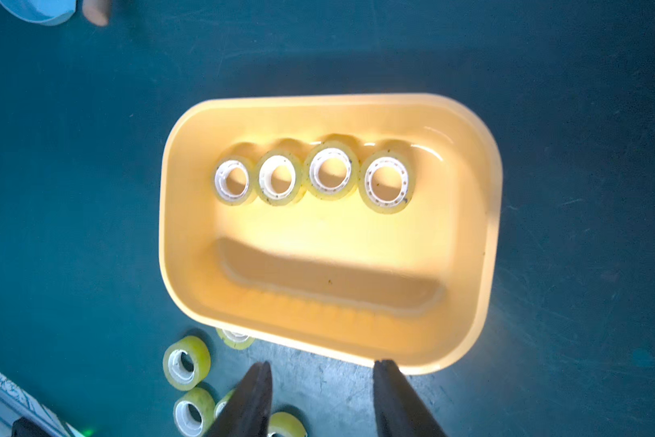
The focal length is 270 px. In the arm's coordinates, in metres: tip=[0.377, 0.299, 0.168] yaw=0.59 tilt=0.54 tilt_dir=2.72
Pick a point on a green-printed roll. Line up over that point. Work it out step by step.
Green-printed roll: pixel (239, 344)
Where the gripper would land: (367, 292)
Gap right in the image ~ -0.122 m
Gap up in the image ~ -0.054 m
Image right, in the arm's axes = (cos(yaw), sin(yaw)) = (cos(0.59), sin(0.59)) = (0.831, 0.556)
Image up, in the arm's axes = (-sin(yaw), cos(yaw)) = (-0.556, 0.831)
Move = gap right * image right + gap up * image up = -0.122 * (0.831, 0.556) + (-0.054) * (-0.556, 0.831) = (-0.071, -0.113) m
Goal = tip + move = (0.377, 0.299) + (-0.071, -0.113) = (0.306, 0.186) m
Length of the move = sqrt((-0.071)**2 + (-0.113)**2) = 0.133 m
Lined up before moving (within 0.02 m)? 0.133 >= 0.02, so no
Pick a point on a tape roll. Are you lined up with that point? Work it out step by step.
Tape roll: pixel (182, 375)
Where the gripper would land: (367, 292)
Gap right in the image ~ -0.196 m
Gap up in the image ~ -0.096 m
Image right, in the arm's axes = (cos(yaw), sin(yaw)) = (cos(0.59), sin(0.59)) = (0.831, 0.556)
Image up, in the arm's axes = (-sin(yaw), cos(yaw)) = (-0.556, 0.831)
Move = gap right * image right + gap up * image up = -0.196 * (0.831, 0.556) + (-0.096) * (-0.556, 0.831) = (-0.109, -0.189) m
Goal = tip + move = (0.377, 0.299) + (-0.109, -0.189) = (0.268, 0.110) m
Length of the move = sqrt((-0.109)**2 + (-0.189)**2) = 0.218 m
Lined up (within 0.02 m)? 0.218 >= 0.02, so no
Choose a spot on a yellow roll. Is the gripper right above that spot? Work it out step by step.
Yellow roll: pixel (333, 151)
Where the gripper would land: (367, 292)
Gap right in the image ~ -0.026 m
Gap up in the image ~ 0.112 m
Image right, in the arm's axes = (cos(yaw), sin(yaw)) = (cos(0.59), sin(0.59)) = (0.831, 0.556)
Image up, in the arm's axes = (-sin(yaw), cos(yaw)) = (-0.556, 0.831)
Move = gap right * image right + gap up * image up = -0.026 * (0.831, 0.556) + 0.112 * (-0.556, 0.831) = (-0.084, 0.079) m
Goal = tip + move = (0.377, 0.299) + (-0.084, 0.079) = (0.293, 0.378) m
Length of the move = sqrt((-0.084)**2 + 0.079**2) = 0.115 m
Lined up (within 0.02 m)? 0.115 >= 0.02, so no
